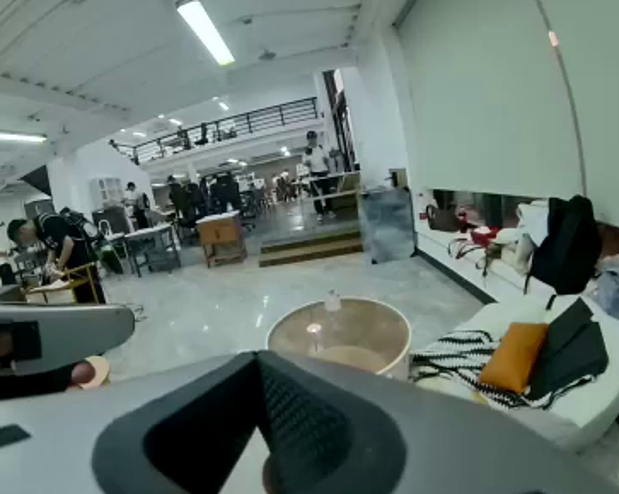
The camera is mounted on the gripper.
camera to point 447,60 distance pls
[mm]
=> About 1712 millimetres
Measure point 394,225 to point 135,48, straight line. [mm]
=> About 3394 millimetres
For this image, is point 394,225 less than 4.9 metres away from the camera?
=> Yes
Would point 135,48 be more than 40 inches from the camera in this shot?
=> Yes
